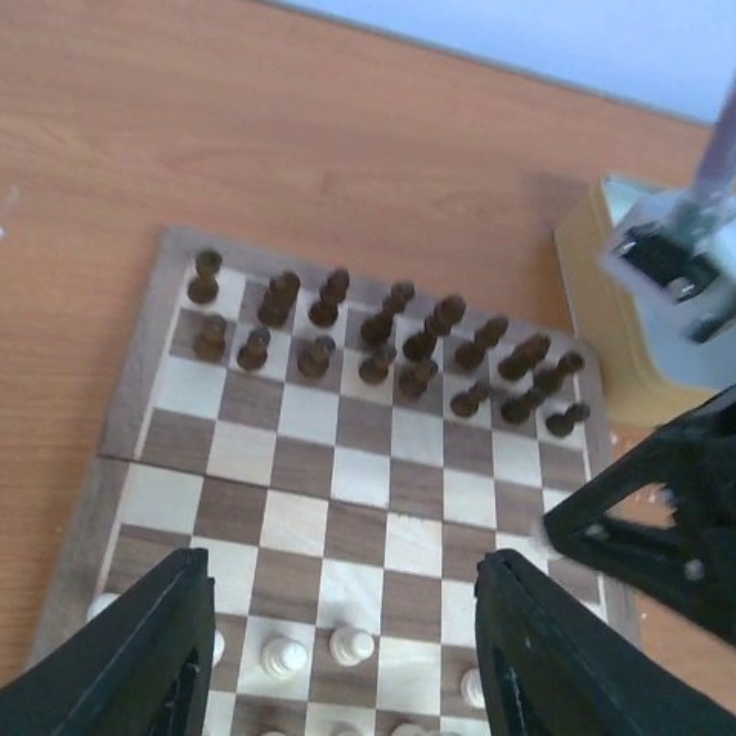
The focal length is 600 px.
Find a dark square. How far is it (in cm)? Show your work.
Position in the image: (413, 597)
Edges: (411, 575), (411, 638)
Size in the image = 638 - 575 = 63 px
Actual size ≈ 2.8 cm
Distance = focal length × actual size / size in the image = 600 × 2.8 / 63 = 26.7 cm
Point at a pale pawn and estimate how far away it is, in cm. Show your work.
Position in the image: (351, 644)
Edges: (332, 654), (370, 635)
Size in the image = √((370 - 332)² + (654 - 635)²) = 42 px
Actual size ≈ 1.9 cm
Distance = focal length × actual size / size in the image = 600 × 1.9 / 42 = 27.1 cm
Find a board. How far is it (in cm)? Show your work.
Position in the image: (345, 502)
Edges: (98, 452), (630, 603)
Size in the image = √((630 - 98)² + (603 - 452)²) = 553 px
Actual size ≈ 28.4 cm
Distance = focal length × actual size / size in the image = 600 × 28.4 / 553 = 30.8 cm
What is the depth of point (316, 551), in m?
0.281
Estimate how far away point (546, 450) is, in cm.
35.0
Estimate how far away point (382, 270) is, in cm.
41.0
